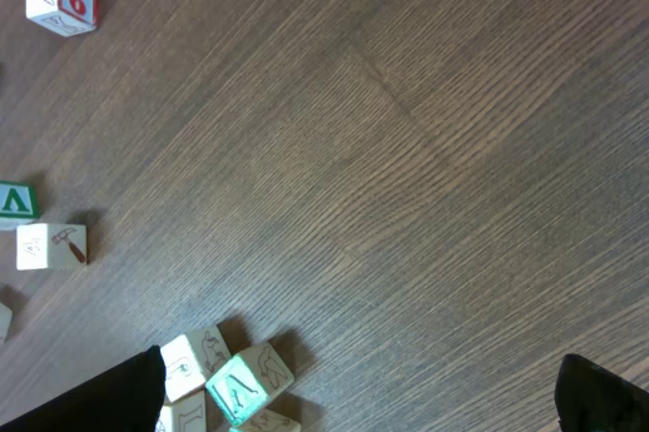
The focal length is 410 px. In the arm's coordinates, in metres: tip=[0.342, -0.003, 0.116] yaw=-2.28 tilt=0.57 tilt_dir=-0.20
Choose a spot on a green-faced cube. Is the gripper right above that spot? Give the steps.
Green-faced cube: pixel (1, 208)
Where the gripper would land: (432, 304)
Gap right in the image ≈ -0.303 m
Gap up in the image ≈ 0.057 m
Image right, in the arm's axes = (cos(yaw), sin(yaw)) = (cos(-2.28), sin(-2.28)) = (-0.651, -0.759)
Image up, in the arm's axes = (-sin(yaw), cos(yaw)) = (0.759, -0.651)
Move = gap right · image right + gap up · image up = -0.303 · (-0.651, -0.759) + 0.057 · (0.759, -0.651) = (0.241, 0.193) m
Goal = tip + move = (0.342, -0.003) + (0.241, 0.193) = (0.583, 0.190) m
Length of the move = √(0.241² + 0.193²) = 0.309 m
Lined up (within 0.02 m)? 0.309 ≥ 0.02, so no
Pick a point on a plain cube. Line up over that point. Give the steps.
Plain cube: pixel (196, 354)
Where the gripper would land: (432, 304)
Gap right in the image ≈ -0.127 m
Gap up in the image ≈ -0.030 m
Image right, in the arm's axes = (cos(yaw), sin(yaw)) = (cos(-2.28), sin(-2.28)) = (-0.651, -0.759)
Image up, in the arm's axes = (-sin(yaw), cos(yaw)) = (0.759, -0.651)
Move = gap right · image right + gap up · image up = -0.127 · (-0.651, -0.759) + (-0.030) · (0.759, -0.651) = (0.060, 0.116) m
Goal = tip + move = (0.342, -0.003) + (0.060, 0.116) = (0.402, 0.113) m
Length of the move = √(0.060² + 0.116²) = 0.131 m
Lined up before the move (within 0.02 m)? 0.131 ≥ 0.02, so no
